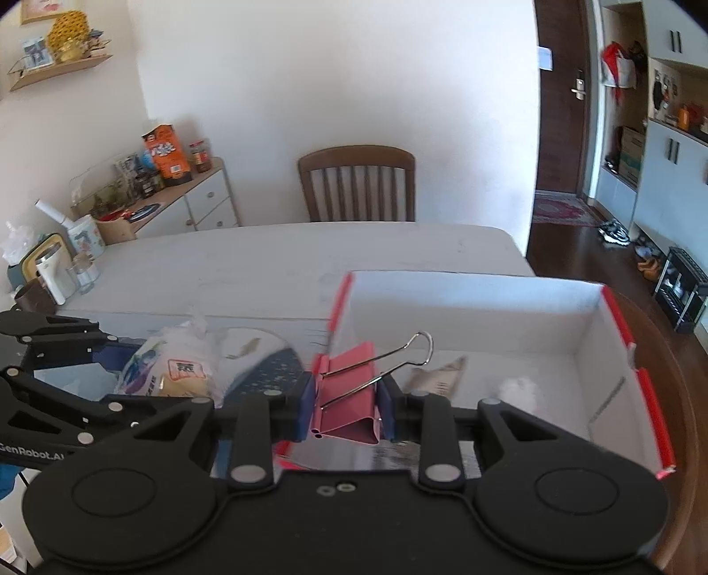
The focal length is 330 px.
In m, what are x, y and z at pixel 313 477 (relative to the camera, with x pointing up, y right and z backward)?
(-0.032, -0.006, -0.054)

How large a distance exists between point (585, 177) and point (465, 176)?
212.2cm

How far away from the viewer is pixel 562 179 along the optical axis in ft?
7.807

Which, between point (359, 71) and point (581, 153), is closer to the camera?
point (359, 71)

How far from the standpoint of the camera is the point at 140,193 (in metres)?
1.087

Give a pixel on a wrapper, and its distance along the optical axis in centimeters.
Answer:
(438, 376), 27.4 centimeters

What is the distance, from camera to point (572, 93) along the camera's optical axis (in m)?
1.869

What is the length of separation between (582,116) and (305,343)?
121.11 inches

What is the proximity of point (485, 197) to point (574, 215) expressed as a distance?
1.642 meters

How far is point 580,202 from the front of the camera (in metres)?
2.332

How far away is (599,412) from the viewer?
9.57 inches

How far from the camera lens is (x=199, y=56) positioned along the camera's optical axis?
962mm

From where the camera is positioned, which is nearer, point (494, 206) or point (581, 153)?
point (494, 206)

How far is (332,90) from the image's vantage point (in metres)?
1.028

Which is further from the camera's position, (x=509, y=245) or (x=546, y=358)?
(x=509, y=245)

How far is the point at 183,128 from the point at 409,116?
3.159ft

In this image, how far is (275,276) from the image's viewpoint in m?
0.550

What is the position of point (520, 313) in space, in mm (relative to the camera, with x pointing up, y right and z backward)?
(-13, 184, -318)

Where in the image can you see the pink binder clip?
[349, 392]
